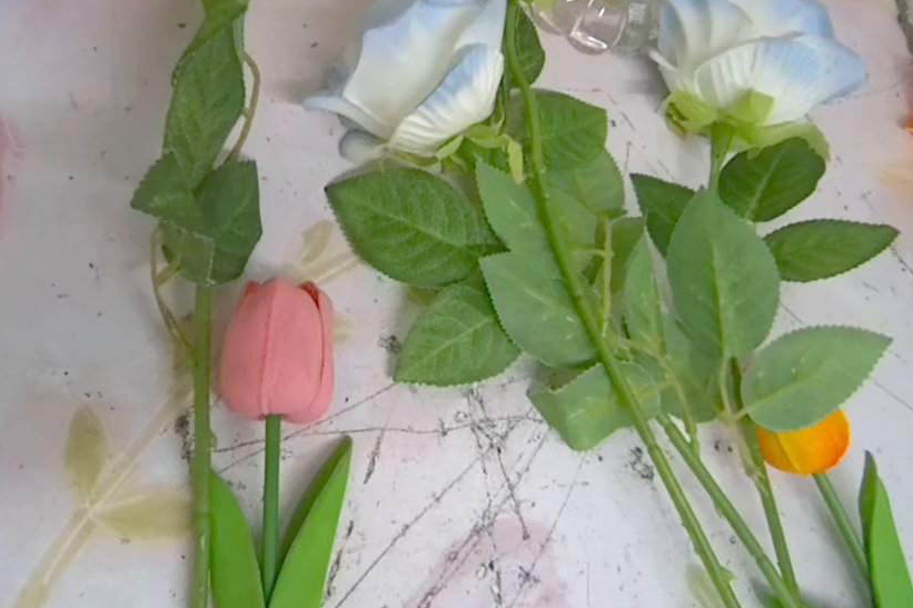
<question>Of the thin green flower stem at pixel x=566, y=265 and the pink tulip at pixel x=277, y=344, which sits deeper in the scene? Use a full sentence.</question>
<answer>Out of the thin green flower stem at pixel x=566, y=265 and the pink tulip at pixel x=277, y=344, the one further from the camera is the thin green flower stem.</answer>
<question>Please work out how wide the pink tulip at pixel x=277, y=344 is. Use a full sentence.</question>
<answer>The pink tulip at pixel x=277, y=344 is approximately 3.4 centimetres in width.</answer>
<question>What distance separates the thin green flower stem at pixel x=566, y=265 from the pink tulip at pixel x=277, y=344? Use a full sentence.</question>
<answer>The segment joining the thin green flower stem at pixel x=566, y=265 and the pink tulip at pixel x=277, y=344 has a length of 11.6 centimetres.</answer>
